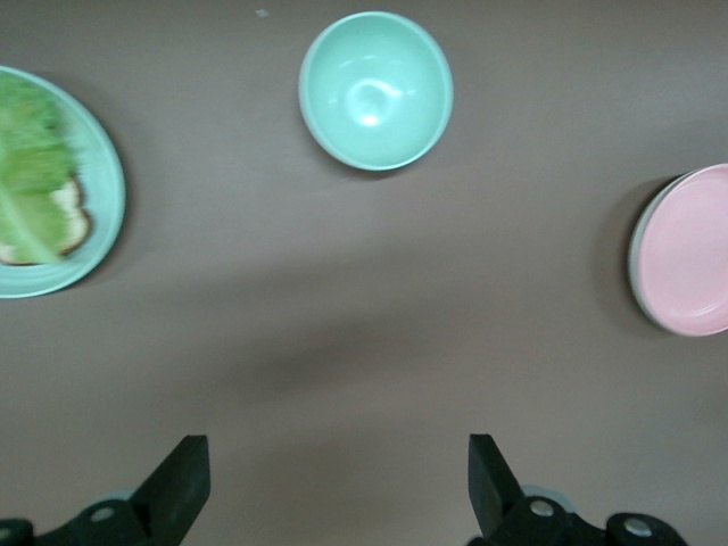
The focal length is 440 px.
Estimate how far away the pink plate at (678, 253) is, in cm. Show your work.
True span ≈ 18.2 cm
Opposite edges: (678, 179), (678, 333)
Span in pixels = 333 - 179 = 154 px
Distance = focal length * true span / span in pixels = 440 * 18.2 / 154 = 52.0 cm
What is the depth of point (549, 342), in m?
0.517
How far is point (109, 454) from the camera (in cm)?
45.8
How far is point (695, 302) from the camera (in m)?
0.530
